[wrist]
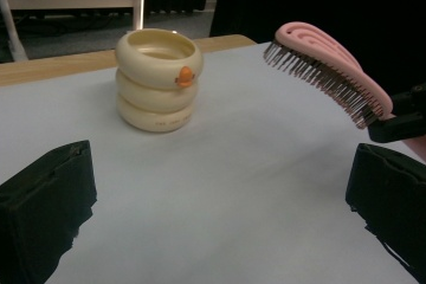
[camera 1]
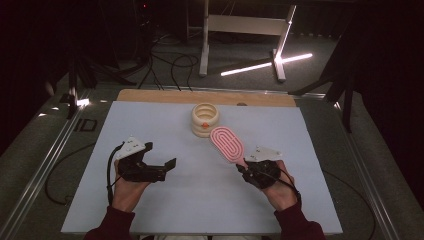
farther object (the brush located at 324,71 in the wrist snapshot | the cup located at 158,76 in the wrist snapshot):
the cup
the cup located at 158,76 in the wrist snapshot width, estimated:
0.094 metres
